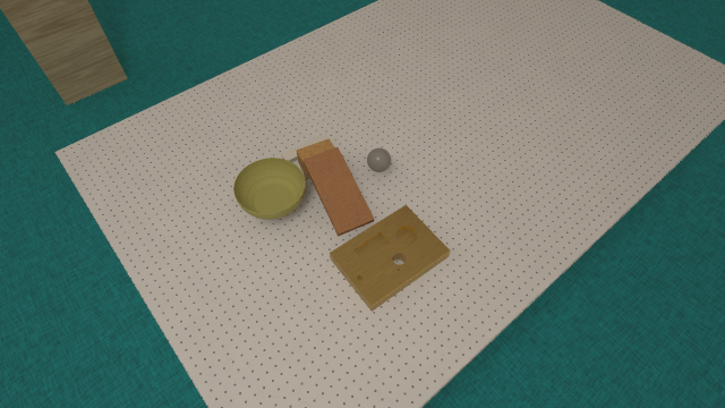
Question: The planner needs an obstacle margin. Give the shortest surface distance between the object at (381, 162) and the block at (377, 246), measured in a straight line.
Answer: Around 109 mm.

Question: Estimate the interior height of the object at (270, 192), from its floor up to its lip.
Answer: Around 55 mm.

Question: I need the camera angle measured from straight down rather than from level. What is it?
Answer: Around 35°.

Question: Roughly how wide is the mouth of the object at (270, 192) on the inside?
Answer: Around 149 mm.

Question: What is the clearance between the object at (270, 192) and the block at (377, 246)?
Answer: Around 124 mm.

